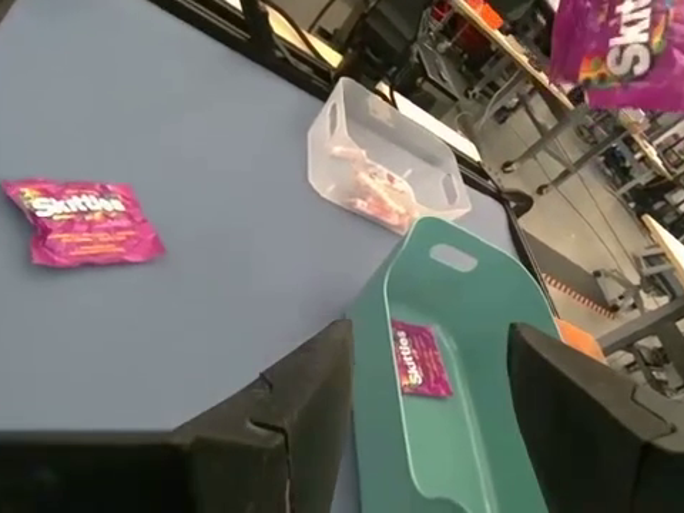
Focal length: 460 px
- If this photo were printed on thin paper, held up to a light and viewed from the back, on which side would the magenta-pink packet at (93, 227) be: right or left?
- right
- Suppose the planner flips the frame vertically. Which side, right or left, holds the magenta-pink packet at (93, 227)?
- left
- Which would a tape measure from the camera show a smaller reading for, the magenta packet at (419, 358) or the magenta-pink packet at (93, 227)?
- the magenta-pink packet
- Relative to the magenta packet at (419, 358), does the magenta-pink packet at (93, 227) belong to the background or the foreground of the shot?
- the foreground
